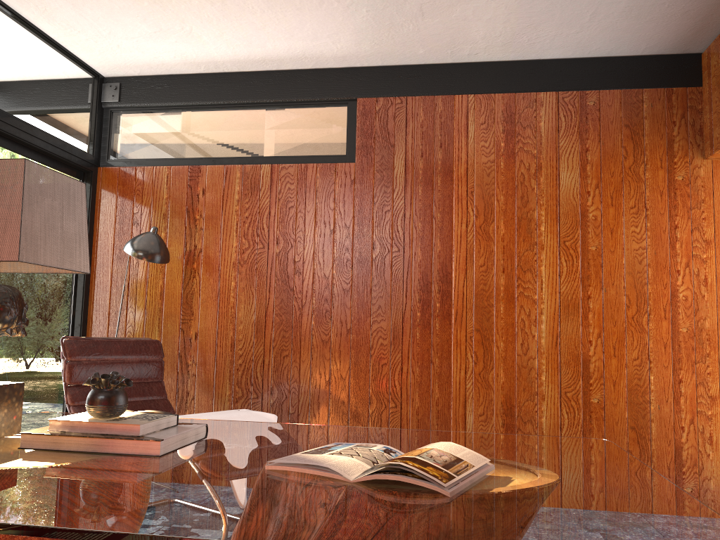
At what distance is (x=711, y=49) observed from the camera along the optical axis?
341 cm

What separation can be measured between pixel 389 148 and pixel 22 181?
245 centimetres

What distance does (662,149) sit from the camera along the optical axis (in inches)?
139

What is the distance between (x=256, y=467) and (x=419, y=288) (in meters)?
2.37

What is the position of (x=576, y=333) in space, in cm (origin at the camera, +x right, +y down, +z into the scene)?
(122, 36, 349)

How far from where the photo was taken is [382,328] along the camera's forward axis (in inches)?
144

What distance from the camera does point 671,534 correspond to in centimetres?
96

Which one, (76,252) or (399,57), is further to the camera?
(399,57)

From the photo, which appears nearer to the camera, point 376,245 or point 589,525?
point 589,525

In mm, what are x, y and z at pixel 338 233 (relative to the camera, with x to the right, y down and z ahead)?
(-129, -223, 3761)

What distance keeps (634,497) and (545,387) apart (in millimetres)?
2368

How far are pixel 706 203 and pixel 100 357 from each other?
11.1 ft

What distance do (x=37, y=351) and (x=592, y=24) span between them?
11.6 feet

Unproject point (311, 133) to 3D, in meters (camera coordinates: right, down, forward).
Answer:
(-0.30, -0.85, 3.89)

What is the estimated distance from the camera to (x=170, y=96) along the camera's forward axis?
4020 mm

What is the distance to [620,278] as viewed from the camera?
349 centimetres

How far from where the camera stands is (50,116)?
11.8 feet

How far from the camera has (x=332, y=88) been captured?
386 centimetres

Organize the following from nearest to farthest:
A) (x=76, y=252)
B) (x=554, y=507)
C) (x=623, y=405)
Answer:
(x=554, y=507), (x=76, y=252), (x=623, y=405)

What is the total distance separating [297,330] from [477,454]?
7.87ft

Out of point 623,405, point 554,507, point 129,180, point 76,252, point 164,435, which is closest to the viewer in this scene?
point 554,507

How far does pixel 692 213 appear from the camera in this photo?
3.47 meters

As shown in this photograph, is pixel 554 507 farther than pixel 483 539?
Yes
